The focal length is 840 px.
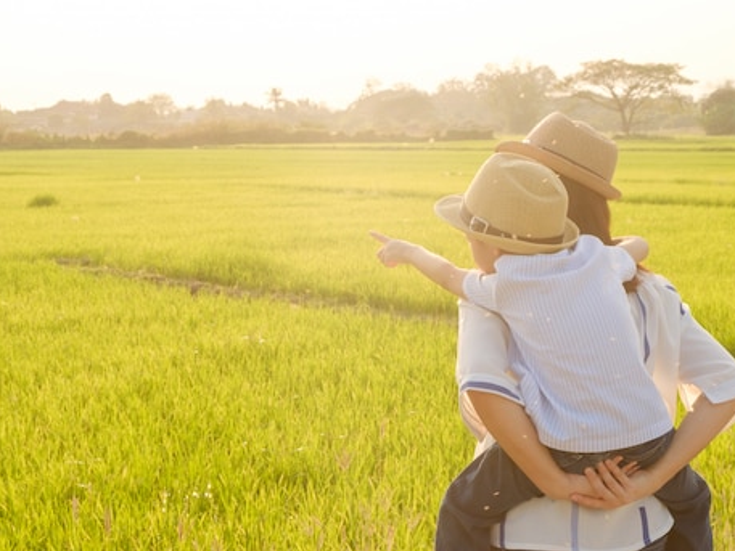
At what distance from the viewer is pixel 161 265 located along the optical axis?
8362mm

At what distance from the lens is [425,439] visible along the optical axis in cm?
336

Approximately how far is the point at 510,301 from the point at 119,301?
216 inches

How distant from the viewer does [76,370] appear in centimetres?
450

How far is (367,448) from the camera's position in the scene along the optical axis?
127 inches

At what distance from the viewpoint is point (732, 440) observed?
10.8 ft

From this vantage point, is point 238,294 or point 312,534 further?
point 238,294

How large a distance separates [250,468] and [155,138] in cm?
5914

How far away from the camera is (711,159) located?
106ft

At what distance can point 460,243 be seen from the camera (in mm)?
9881

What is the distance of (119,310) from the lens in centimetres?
609

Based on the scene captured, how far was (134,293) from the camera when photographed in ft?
22.5

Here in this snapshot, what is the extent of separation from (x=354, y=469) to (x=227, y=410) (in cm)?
86

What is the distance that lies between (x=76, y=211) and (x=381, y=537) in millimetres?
13372

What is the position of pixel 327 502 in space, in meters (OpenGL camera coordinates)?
(-0.13, -0.76, -2.78)

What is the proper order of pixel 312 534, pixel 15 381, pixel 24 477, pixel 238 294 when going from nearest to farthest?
pixel 312 534, pixel 24 477, pixel 15 381, pixel 238 294

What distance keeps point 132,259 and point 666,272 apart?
5295mm

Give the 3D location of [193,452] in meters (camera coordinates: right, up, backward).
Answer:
(-0.68, -0.69, -3.23)

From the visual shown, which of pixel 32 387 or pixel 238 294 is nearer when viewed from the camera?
pixel 32 387

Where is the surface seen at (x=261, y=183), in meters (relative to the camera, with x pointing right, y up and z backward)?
(-2.80, 2.42, -22.09)

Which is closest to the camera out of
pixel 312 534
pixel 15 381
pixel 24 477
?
pixel 312 534

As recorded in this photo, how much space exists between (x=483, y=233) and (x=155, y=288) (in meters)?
6.05
